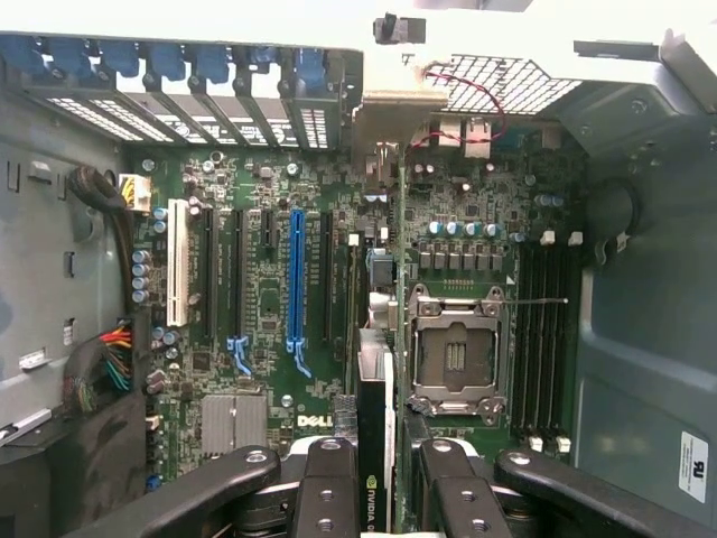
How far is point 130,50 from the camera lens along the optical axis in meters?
0.19

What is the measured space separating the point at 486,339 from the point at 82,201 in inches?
10.80

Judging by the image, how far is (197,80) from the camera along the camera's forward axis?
0.20 meters

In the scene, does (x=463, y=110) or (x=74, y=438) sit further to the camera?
(x=463, y=110)

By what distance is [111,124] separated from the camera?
254 mm

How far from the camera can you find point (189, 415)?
31.4cm

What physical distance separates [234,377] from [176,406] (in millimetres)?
47

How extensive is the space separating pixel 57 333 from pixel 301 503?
222 mm

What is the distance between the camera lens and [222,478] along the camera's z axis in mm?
90

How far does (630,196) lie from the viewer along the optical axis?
26.6 cm

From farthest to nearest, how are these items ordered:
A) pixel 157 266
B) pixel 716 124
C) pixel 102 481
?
1. pixel 157 266
2. pixel 102 481
3. pixel 716 124

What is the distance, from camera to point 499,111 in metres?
0.27

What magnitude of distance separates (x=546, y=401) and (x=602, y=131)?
191 millimetres

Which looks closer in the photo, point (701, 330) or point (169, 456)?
point (701, 330)

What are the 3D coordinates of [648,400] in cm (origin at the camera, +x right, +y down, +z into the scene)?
(16.7, 7.3, 25.1)

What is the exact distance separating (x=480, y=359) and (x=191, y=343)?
0.21 metres

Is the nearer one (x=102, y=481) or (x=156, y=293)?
(x=102, y=481)

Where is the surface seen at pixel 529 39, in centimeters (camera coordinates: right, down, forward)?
(6.4, -8.8, 16.4)

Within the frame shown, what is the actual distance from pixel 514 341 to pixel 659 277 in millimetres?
105

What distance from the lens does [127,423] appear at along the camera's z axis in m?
0.27

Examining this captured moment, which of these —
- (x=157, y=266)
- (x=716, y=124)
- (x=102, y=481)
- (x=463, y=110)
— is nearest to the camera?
(x=716, y=124)

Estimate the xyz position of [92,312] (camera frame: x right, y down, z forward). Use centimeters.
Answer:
(-16.5, 2.4, 27.2)

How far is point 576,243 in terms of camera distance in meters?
0.30
